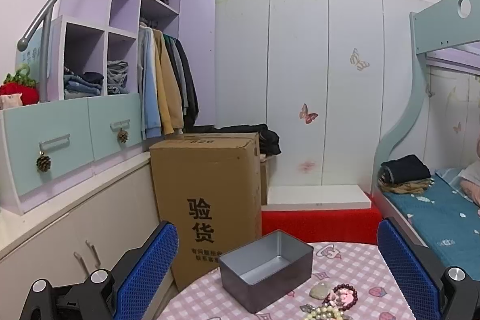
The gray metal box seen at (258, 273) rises 6.8 centimetres from the tabletop.
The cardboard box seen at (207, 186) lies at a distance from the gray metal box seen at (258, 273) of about 61.8 centimetres.
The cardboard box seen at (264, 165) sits 142.4 centimetres from the camera.
